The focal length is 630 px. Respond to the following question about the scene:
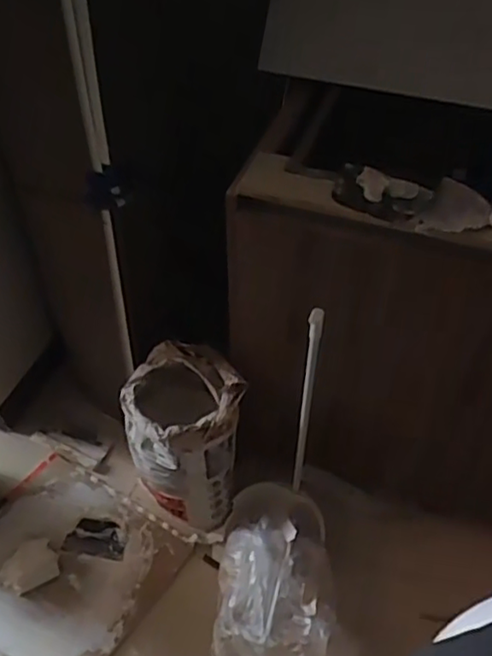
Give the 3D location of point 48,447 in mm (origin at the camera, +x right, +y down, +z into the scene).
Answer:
(-500, 302, 1594)

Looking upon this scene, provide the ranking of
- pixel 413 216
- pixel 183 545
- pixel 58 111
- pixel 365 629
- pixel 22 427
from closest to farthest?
pixel 413 216
pixel 58 111
pixel 365 629
pixel 183 545
pixel 22 427

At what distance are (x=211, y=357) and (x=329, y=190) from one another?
471mm

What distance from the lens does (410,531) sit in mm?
1295

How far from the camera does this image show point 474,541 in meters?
1.271

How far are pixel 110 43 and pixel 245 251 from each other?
1.268ft

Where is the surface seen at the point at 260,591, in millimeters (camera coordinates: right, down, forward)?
(28, 519, 1234)

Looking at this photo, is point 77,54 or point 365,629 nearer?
point 77,54

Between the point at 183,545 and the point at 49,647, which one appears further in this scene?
the point at 183,545

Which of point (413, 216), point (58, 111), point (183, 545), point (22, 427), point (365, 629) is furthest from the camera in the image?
point (22, 427)

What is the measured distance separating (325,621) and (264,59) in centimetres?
104.4

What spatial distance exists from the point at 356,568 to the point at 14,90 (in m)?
1.100

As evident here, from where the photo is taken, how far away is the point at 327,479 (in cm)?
147.9

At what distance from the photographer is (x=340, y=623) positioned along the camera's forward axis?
1.253m

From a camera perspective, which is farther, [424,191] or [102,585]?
[102,585]

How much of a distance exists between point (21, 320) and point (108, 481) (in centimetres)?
43.8

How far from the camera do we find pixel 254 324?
1.301m

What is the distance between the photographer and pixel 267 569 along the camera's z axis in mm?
1257

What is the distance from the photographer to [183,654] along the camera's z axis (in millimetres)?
1274

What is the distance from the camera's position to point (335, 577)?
1.277 m

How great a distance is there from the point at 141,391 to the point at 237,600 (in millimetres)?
480

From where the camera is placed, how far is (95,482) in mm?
1532

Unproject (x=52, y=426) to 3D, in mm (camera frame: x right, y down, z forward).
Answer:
(-501, 256, 1633)
